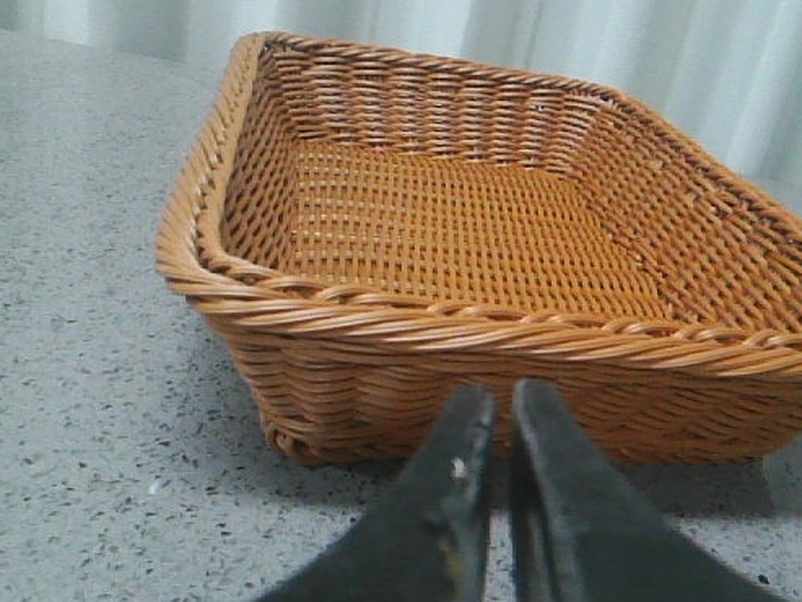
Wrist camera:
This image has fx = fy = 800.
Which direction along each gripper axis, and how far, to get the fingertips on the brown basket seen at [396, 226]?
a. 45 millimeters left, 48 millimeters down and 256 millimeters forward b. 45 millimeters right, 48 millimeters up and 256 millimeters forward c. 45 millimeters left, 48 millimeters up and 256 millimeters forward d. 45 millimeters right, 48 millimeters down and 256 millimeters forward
a

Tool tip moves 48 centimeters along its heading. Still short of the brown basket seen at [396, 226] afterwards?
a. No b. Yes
a

